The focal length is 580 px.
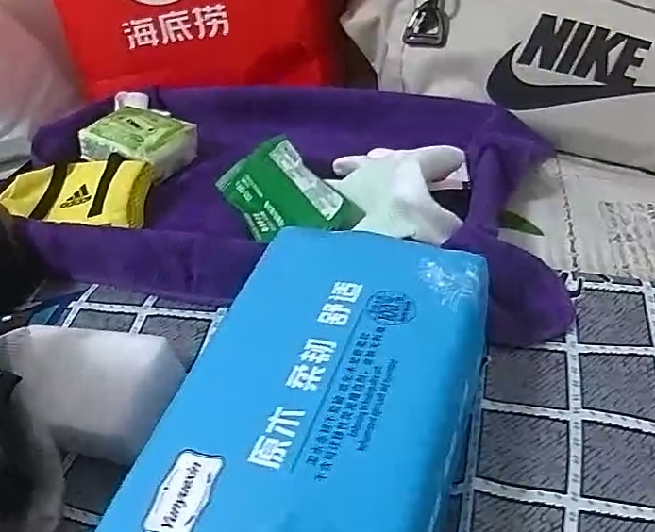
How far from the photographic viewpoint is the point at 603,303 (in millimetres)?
262

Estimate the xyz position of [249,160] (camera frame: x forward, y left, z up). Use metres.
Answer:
(0.376, 0.049, 0.070)

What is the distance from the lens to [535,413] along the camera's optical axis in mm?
221

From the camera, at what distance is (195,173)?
1.329 feet

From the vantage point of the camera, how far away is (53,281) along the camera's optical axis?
32.9cm

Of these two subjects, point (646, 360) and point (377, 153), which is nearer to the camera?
point (646, 360)

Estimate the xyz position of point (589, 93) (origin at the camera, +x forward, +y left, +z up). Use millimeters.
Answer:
(367, -181, 129)

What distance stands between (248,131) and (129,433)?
11.67 inches

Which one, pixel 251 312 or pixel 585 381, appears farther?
pixel 585 381

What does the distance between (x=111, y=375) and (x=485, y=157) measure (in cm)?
23.7

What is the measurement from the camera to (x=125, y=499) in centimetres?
14.7

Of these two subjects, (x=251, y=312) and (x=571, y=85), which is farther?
(x=571, y=85)

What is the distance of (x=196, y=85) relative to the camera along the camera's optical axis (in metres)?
0.477

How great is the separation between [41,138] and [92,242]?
18.2 centimetres

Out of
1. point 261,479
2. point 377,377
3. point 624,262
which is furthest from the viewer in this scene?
point 624,262

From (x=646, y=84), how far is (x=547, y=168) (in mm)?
101

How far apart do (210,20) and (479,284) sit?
1.122 ft

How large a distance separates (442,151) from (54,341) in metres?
0.214

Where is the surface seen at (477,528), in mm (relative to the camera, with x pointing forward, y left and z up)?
(185, -55, -89)

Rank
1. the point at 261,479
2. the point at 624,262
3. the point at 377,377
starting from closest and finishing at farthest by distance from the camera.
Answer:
the point at 261,479
the point at 377,377
the point at 624,262

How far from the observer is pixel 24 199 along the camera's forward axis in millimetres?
364

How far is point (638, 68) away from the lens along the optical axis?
0.351 metres

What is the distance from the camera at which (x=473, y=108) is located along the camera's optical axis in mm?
389
